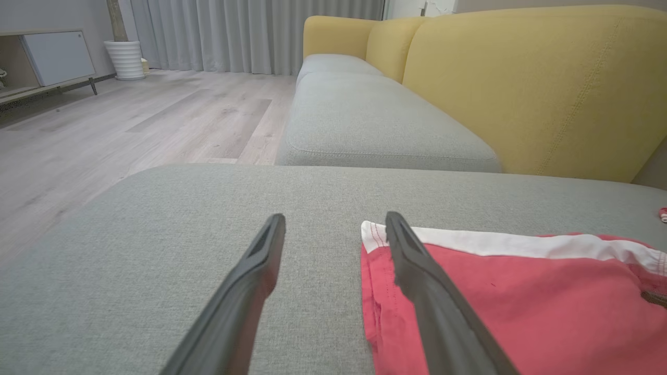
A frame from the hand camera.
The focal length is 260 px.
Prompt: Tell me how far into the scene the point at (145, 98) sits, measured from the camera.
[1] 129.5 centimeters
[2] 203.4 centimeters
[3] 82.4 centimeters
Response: 2

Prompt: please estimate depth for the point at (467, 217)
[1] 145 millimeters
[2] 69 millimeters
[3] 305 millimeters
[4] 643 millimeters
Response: 3

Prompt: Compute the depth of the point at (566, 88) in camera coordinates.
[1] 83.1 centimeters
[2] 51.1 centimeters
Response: 2

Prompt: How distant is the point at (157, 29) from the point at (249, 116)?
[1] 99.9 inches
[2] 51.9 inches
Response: 1

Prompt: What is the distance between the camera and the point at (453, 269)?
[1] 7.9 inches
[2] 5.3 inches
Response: 1

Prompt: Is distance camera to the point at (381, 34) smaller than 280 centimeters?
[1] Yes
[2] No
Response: 1

